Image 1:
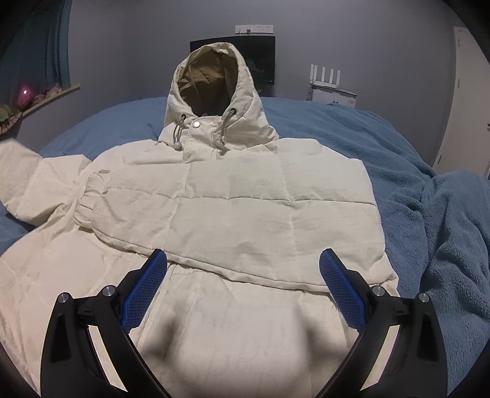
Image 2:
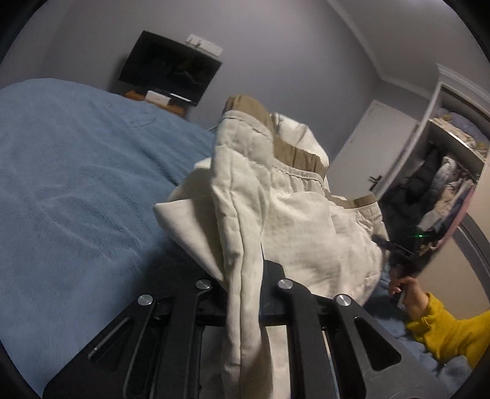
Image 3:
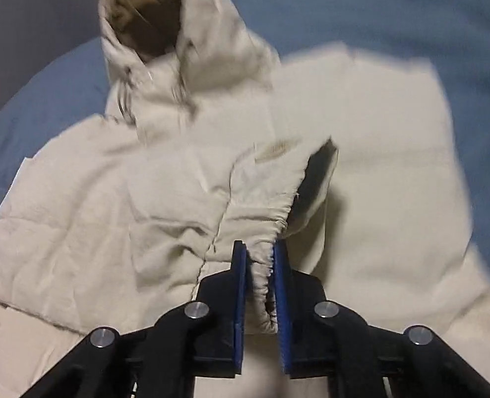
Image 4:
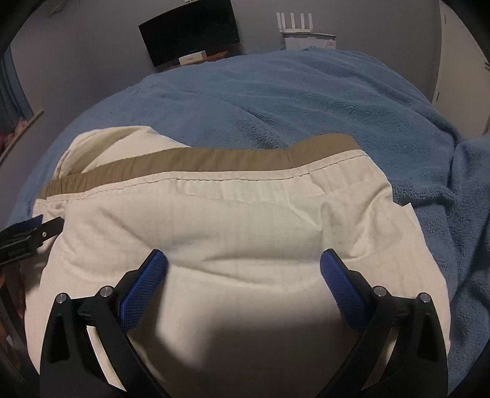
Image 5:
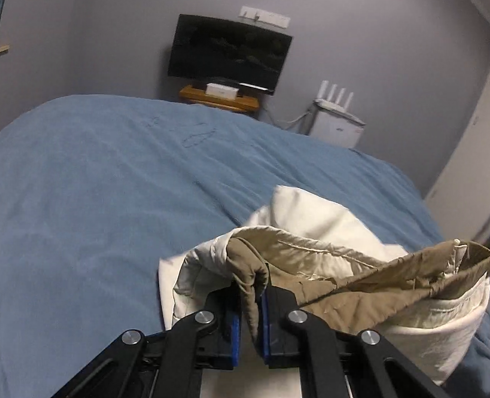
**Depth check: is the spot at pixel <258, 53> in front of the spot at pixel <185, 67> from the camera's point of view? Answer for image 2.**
no

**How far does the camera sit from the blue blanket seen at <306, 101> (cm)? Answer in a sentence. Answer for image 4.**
It's about 27.6 centimetres away.

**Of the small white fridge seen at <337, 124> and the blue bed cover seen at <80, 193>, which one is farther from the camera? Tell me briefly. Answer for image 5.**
Farther: the small white fridge

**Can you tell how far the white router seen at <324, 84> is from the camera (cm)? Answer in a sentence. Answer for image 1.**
The depth is 121.6 centimetres.

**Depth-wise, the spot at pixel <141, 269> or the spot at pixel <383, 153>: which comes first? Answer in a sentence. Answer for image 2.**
The spot at pixel <141, 269> is in front.

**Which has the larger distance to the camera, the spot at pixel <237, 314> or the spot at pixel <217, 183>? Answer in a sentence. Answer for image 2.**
The more distant is the spot at pixel <217, 183>.

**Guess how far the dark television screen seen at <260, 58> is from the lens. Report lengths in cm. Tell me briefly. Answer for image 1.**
118.3 centimetres.

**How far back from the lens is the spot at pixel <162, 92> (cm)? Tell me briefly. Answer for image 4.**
Roughly 45.5 centimetres.

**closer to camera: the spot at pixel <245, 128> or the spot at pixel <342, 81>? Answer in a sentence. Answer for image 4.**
It's the spot at pixel <245, 128>.

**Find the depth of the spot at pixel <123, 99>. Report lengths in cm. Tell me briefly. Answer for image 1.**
Somewhere near 164.9 centimetres.

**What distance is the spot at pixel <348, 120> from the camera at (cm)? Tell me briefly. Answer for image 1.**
Depth: 49.6 centimetres.

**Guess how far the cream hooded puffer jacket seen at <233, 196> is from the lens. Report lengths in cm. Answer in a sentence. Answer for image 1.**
It's 23.4 centimetres away.

